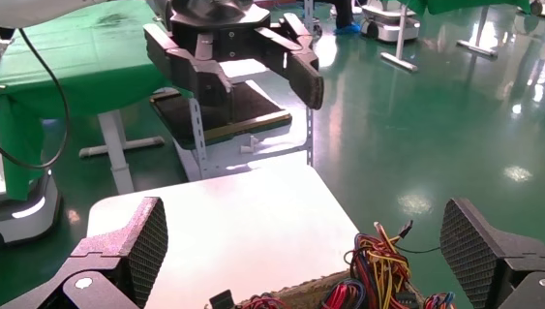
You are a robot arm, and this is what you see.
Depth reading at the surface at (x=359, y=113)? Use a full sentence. The camera sees the surface at (x=359, y=113) at a depth of 295 centimeters.
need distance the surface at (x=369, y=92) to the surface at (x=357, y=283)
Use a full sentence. The segment joining the surface at (x=369, y=92) and the surface at (x=357, y=283) has a length of 299 centimeters.
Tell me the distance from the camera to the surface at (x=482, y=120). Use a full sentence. The surface at (x=482, y=120) appears at a camera distance of 279 centimeters.
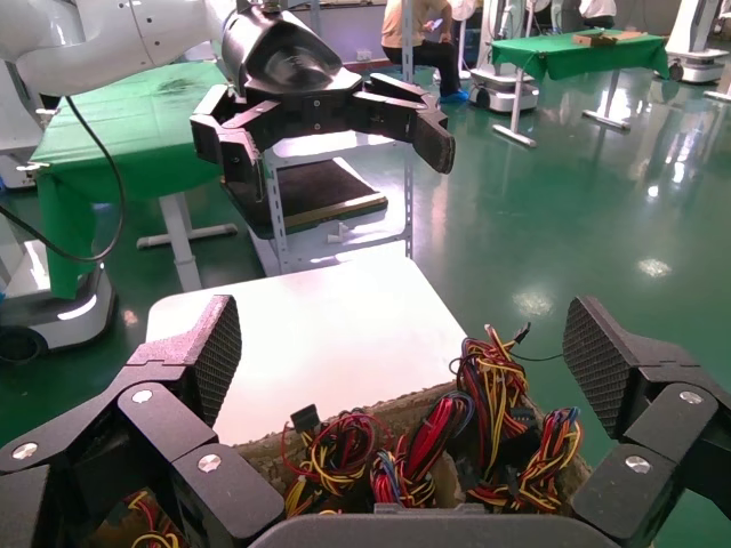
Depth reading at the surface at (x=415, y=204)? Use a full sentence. The camera sees the surface at (x=415, y=204) at a depth of 286 centimeters.
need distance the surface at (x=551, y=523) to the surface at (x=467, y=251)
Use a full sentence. The segment joining the surface at (x=551, y=523) and the surface at (x=467, y=251) has a length of 239 centimeters.
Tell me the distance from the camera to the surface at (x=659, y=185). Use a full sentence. The surface at (x=659, y=185) appears at a camera distance of 297 centimeters.
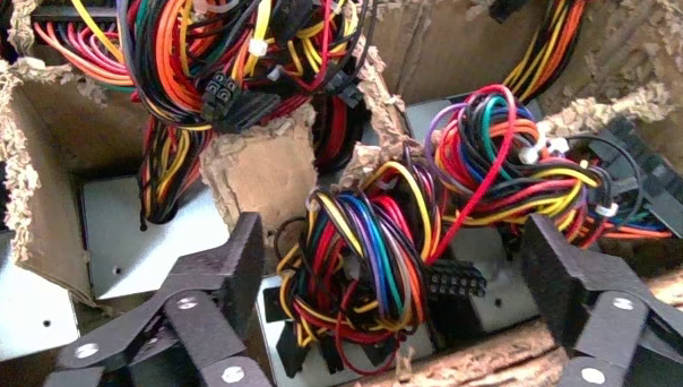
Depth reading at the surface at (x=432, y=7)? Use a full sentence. The camera sees the surface at (x=432, y=7) at a depth of 22 centimeters.
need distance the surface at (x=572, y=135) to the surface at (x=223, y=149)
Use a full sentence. The segment joining the surface at (x=572, y=135) and the surface at (x=223, y=149) has a length of 14 centimeters.
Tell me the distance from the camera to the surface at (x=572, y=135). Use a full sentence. The surface at (x=572, y=135) appears at a camera distance of 20 centimeters.
